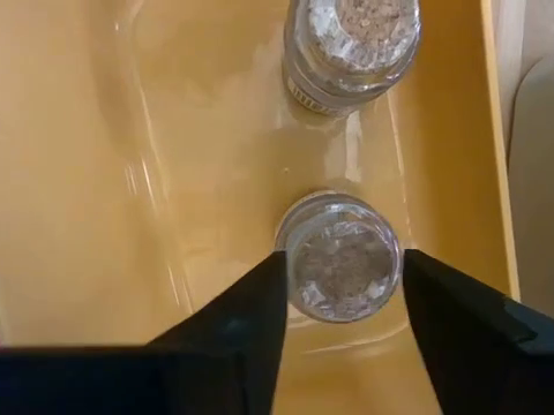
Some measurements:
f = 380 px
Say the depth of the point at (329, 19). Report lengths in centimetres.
About 9.3 cm.

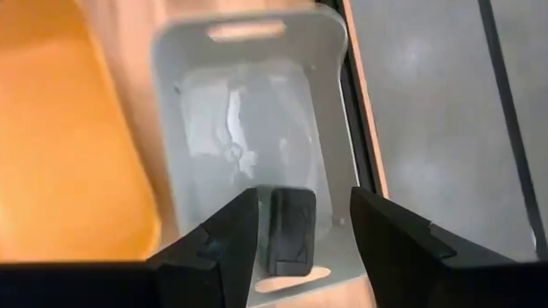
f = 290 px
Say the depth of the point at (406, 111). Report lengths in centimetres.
About 125.9 cm.

